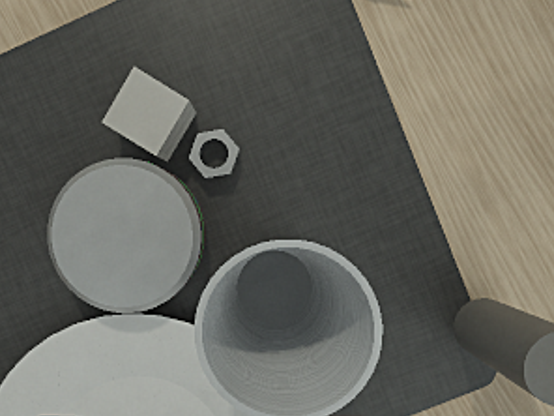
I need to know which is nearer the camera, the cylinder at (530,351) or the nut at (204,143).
The cylinder
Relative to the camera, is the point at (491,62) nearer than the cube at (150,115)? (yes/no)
No
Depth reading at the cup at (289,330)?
0.269 metres
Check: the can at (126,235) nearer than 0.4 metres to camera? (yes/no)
Yes
